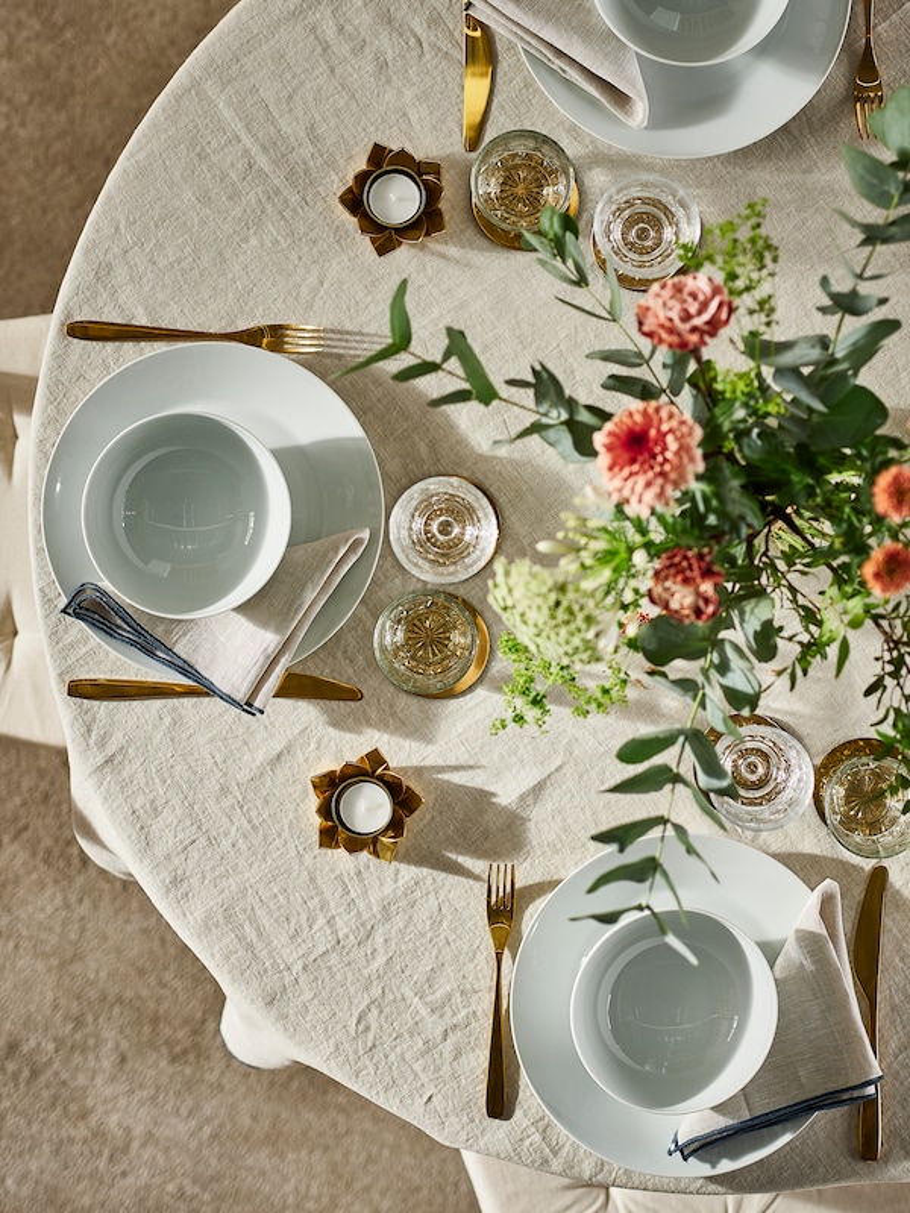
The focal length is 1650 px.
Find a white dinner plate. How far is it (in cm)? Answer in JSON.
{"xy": [263, 411], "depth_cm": 128.0}
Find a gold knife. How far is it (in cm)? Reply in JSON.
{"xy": [188, 689], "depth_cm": 130.9}
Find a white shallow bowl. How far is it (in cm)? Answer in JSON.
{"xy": [674, 1012], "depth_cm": 128.5}
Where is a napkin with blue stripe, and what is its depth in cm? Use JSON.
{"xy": [238, 631], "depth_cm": 124.0}
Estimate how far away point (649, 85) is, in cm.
128.2
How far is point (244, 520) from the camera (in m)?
1.287
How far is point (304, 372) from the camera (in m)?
1.265
